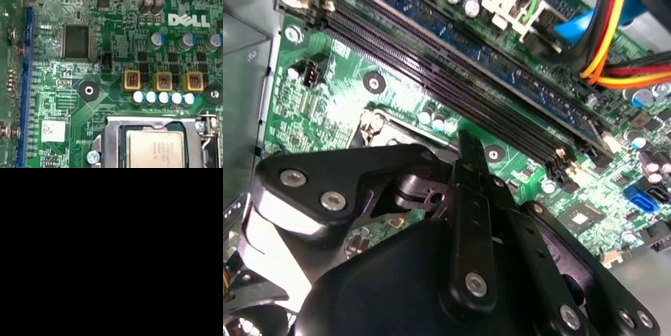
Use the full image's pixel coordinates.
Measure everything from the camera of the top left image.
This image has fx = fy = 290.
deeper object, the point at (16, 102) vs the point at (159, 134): the point at (159, 134)
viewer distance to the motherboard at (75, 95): 16.9 cm
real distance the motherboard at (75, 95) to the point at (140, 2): 7.1 cm
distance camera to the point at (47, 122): 16.4 cm
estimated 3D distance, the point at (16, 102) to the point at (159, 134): 7.9 cm
